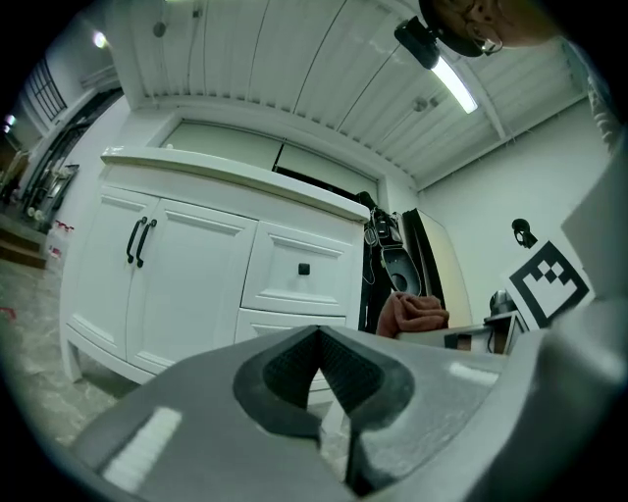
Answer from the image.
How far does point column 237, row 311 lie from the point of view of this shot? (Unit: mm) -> 312 millimetres
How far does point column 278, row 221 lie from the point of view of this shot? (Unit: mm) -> 399 millimetres
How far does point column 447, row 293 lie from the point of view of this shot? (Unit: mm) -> 1325 millimetres
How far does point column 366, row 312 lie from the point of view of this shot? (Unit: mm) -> 1228 millimetres
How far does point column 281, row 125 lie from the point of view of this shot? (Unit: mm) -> 1705 millimetres
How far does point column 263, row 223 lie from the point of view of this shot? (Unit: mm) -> 374 millimetres
